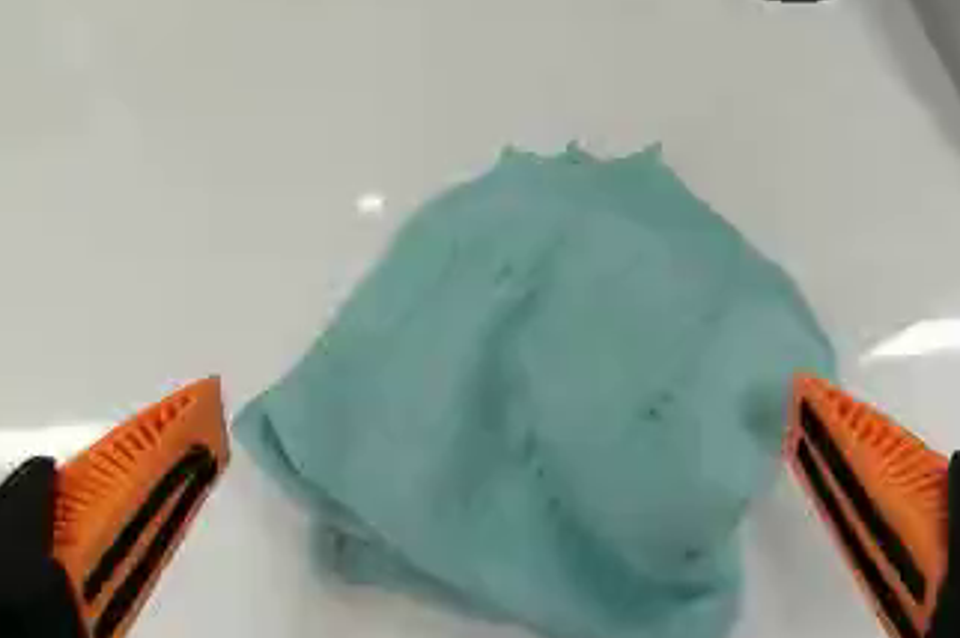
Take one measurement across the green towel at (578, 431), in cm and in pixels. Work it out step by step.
Real size ≈ 17.8 cm
Edge pixels: (383, 263), (739, 571)
Apparent size = √((739 − 383)² + (571 − 263)²) = 471 px
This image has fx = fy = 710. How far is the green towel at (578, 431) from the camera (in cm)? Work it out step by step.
Distance = focal length × real size ÷ apparent size = 710 × 17.8 ÷ 471 = 26.8 cm
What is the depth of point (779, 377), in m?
0.230
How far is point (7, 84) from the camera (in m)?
0.406
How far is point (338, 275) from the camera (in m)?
0.327
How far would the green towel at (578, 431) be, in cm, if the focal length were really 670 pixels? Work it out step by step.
Distance = focal length × real size ÷ apparent size = 670 × 17.8 ÷ 471 = 25.3 cm
